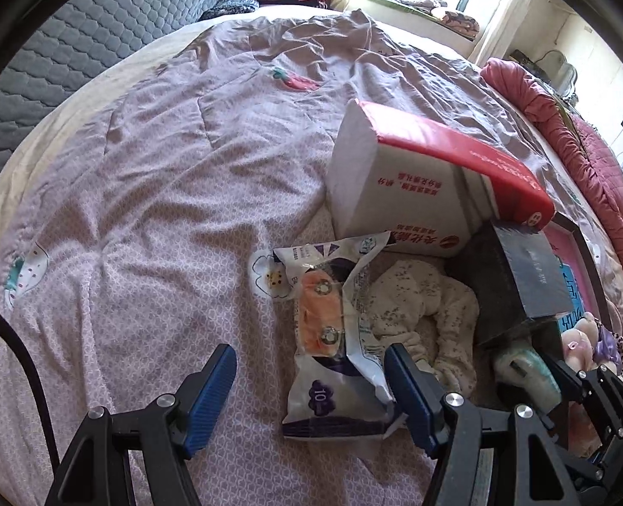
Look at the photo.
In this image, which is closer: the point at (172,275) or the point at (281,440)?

point at (281,440)

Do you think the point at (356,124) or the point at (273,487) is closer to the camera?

point at (273,487)

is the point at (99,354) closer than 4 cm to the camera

No

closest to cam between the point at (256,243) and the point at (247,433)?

point at (247,433)

